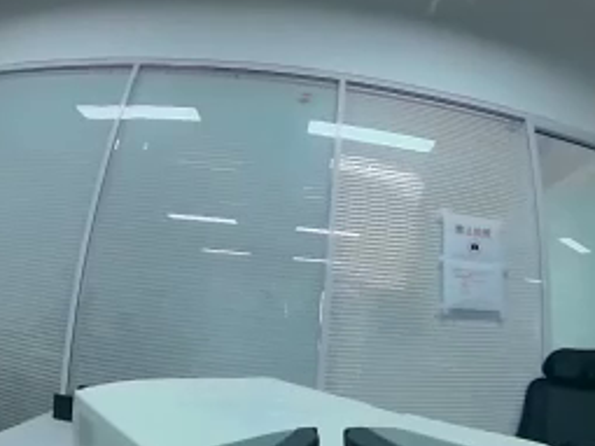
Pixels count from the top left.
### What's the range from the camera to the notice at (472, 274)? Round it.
Roughly 1.53 m from the viewpoint.

